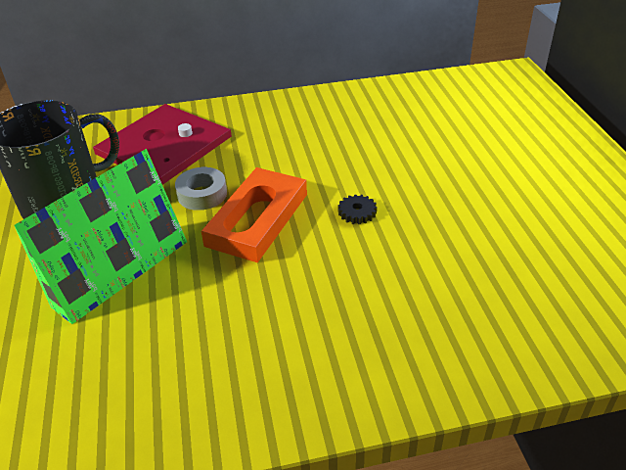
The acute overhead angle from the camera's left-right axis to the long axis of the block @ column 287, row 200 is 66 deg.
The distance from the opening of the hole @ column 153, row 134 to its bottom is 0.5cm.
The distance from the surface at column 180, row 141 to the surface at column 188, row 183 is 9.5cm.
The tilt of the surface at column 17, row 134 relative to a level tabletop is 90 deg.
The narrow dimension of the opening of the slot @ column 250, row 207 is 3.3cm.
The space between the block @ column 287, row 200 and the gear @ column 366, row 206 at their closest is 4.4cm.
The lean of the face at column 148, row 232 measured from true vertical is 18 deg.
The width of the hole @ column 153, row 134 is 2.8cm.
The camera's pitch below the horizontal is 42 deg.
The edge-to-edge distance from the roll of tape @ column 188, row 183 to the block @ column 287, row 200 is 2.1cm.
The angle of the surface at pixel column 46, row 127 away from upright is 0 deg.
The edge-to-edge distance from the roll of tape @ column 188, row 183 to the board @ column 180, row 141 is 2.4cm.
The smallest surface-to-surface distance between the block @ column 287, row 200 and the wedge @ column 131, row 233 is 2.1cm.
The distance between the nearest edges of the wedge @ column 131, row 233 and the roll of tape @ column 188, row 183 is 4.0cm.
